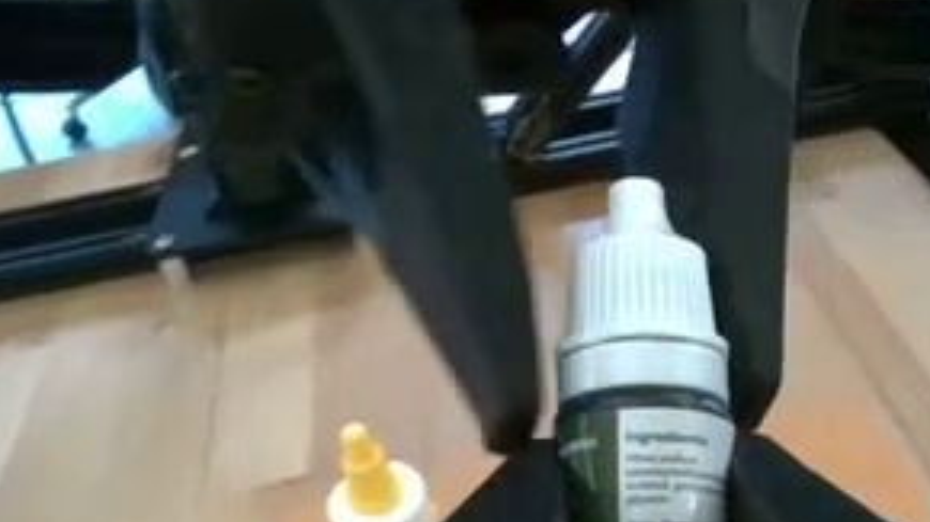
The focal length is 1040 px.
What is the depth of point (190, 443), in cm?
46.3
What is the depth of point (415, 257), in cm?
11.9
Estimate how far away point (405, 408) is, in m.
0.463
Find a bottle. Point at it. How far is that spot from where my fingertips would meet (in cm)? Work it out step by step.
Where the fingertips would meet: pixel (612, 490), depth ≈ 11.0 cm
Bottle: pixel (646, 427), depth ≈ 9.7 cm
Forward = object depth - fingertip depth = 9.7 - 11.0 = -1.3 cm
Right of the fingertips ≈ 0.2 cm
Down from the fingertips ≈ -0.8 cm
Distance = √(forward² + right² + down²) = √((-1.3)² + 0.2² + (-0.8)²) = 1.5 cm
